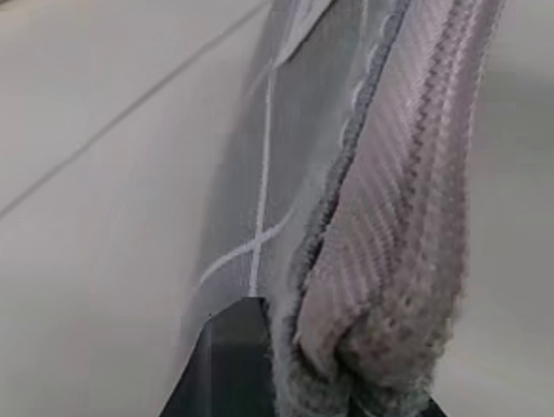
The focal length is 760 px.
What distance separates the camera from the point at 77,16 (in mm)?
324

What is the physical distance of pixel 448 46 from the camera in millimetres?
72

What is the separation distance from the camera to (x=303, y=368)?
6.3 centimetres

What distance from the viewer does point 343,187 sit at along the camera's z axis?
0.07 meters

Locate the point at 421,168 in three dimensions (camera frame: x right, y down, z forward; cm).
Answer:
(1.2, -0.3, 6.6)

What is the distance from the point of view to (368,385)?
0.06 metres

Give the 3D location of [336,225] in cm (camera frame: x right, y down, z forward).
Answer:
(0.5, 0.2, 6.5)

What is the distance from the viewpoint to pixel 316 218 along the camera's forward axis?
67mm

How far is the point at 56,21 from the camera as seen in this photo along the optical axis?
0.32 m

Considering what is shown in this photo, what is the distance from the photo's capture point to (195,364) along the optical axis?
7.3cm

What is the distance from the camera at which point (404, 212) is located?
64mm

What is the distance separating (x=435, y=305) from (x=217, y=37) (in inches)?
9.44

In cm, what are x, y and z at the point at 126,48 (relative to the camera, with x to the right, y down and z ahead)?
(-5.9, -6.3, 29.6)
